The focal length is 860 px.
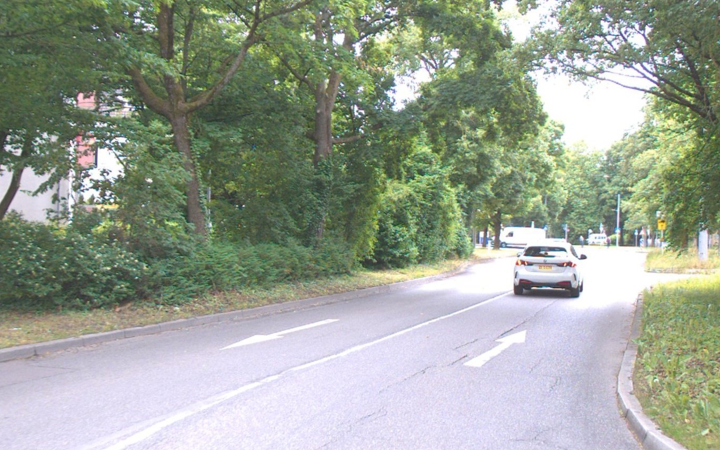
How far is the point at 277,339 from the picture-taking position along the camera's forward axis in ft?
42.1

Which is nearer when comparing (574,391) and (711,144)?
(574,391)

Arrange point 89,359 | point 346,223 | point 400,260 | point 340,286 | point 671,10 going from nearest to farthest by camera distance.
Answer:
point 89,359 < point 671,10 < point 340,286 < point 346,223 < point 400,260

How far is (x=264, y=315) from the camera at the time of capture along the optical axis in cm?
1665

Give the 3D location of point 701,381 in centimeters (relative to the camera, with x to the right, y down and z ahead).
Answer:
(345, 151, 892)

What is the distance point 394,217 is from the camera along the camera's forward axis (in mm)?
33351

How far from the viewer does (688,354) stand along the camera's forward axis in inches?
396

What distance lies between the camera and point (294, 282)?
21137 millimetres

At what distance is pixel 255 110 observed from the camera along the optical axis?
2010 centimetres

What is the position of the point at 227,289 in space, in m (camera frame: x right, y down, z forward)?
(-2.72, 1.25, 17.53)

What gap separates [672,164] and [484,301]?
6.45 m

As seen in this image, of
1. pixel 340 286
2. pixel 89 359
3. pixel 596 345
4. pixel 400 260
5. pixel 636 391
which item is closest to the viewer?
pixel 636 391

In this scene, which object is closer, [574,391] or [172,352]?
[574,391]

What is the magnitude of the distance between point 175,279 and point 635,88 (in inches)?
447

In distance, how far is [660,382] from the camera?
29.3 ft

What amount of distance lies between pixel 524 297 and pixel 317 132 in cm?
722

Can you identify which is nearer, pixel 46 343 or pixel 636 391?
pixel 636 391

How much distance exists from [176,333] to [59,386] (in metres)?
4.88

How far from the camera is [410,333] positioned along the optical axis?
13.7 m

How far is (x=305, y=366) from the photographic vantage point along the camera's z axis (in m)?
9.99

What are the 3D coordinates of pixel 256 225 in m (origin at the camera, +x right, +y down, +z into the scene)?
(-2.83, 0.01, 23.23)

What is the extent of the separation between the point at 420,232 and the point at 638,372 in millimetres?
26722

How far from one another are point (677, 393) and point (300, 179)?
1790 cm
